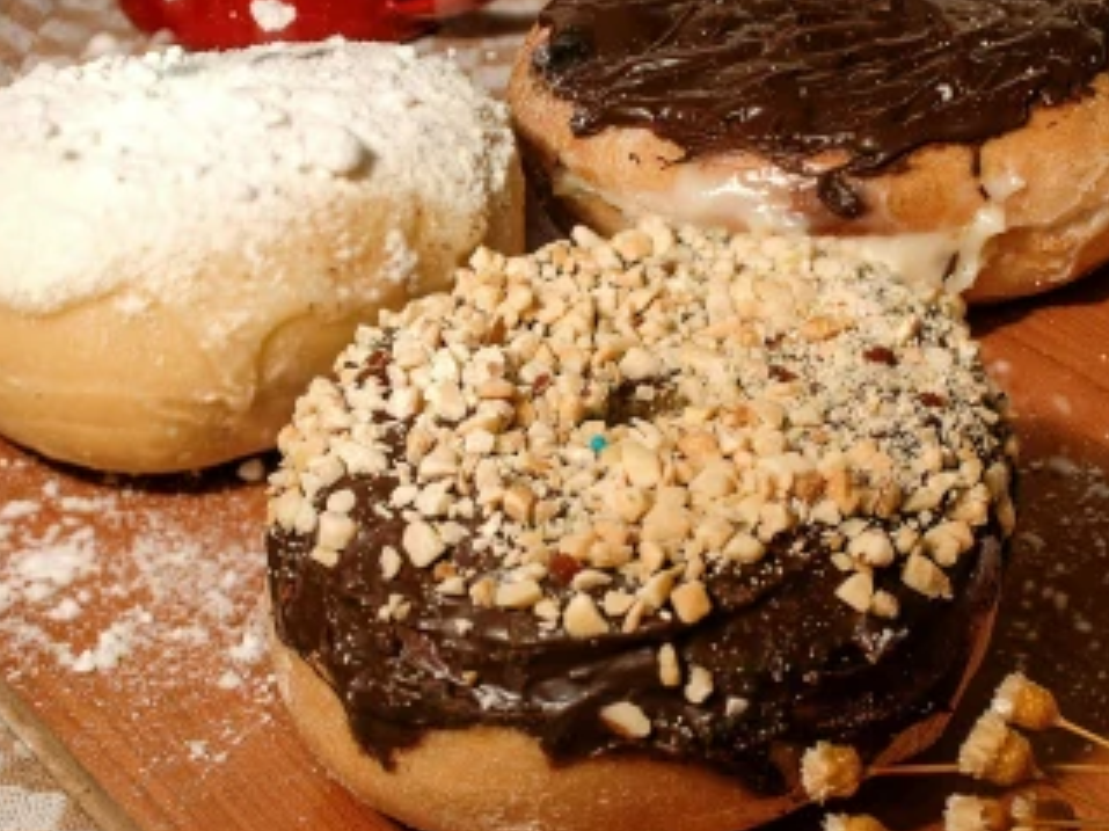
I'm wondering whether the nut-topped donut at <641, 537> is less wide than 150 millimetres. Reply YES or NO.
YES.
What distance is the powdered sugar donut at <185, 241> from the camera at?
617 millimetres.
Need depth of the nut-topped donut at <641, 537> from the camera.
556 millimetres.
